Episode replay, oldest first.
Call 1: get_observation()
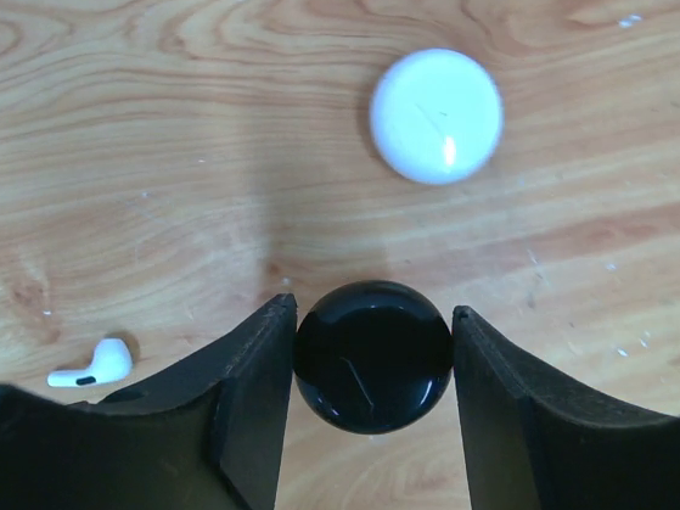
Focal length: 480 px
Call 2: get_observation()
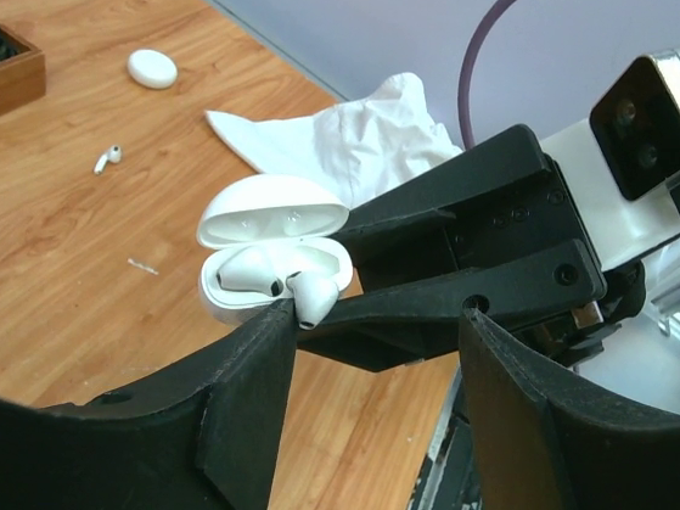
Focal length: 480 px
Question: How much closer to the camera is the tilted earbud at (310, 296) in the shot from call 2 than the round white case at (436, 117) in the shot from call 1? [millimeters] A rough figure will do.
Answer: 30

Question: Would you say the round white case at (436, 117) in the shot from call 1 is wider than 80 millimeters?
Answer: No.

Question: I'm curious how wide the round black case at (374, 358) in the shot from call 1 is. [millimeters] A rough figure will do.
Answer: 47

